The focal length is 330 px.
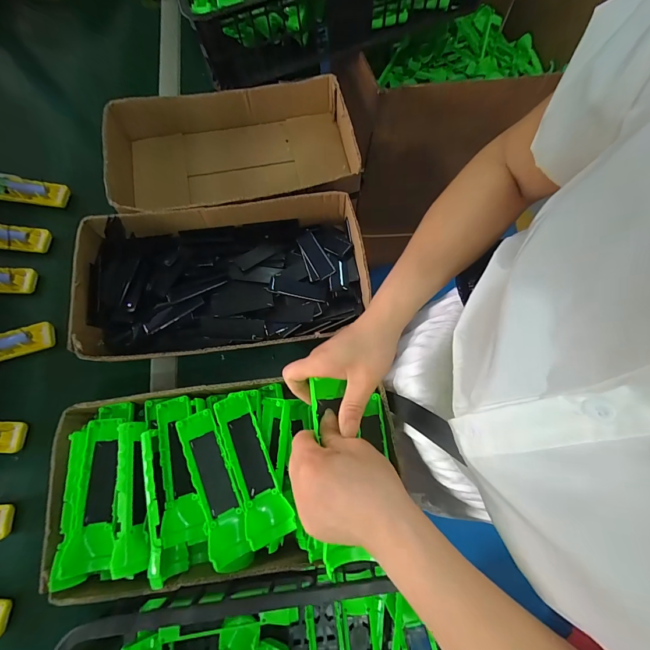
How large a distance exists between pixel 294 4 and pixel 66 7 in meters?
0.772

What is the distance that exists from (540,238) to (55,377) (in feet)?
2.213

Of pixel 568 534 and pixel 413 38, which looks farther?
pixel 413 38

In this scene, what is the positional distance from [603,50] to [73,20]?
1.313 m

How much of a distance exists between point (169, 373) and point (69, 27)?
1106 mm

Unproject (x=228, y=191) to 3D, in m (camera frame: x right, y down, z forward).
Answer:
(-0.192, -0.266, 0.648)

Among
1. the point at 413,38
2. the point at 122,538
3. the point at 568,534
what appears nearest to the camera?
the point at 568,534

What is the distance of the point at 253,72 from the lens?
67.1cm

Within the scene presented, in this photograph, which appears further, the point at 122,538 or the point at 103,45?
the point at 103,45

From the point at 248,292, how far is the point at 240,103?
38.1cm

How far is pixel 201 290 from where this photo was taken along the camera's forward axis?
0.512 metres

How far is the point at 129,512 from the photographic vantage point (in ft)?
1.251

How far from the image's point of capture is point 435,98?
651 mm

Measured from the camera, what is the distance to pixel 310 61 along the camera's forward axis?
2.186 ft

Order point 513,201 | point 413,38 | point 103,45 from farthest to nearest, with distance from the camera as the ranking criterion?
point 103,45, point 413,38, point 513,201

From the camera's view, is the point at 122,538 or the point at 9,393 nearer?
the point at 122,538

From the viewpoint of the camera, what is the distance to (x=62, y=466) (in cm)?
40.9

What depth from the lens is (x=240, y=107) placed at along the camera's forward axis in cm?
61.9

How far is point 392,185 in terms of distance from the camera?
89.5 cm

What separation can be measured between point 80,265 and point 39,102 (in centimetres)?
90.5

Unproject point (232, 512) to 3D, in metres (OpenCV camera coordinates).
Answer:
(-0.105, 0.211, 0.368)

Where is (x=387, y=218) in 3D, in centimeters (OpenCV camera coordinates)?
(19.1, -32.7, 100.4)

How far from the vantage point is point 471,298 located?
0.922 ft
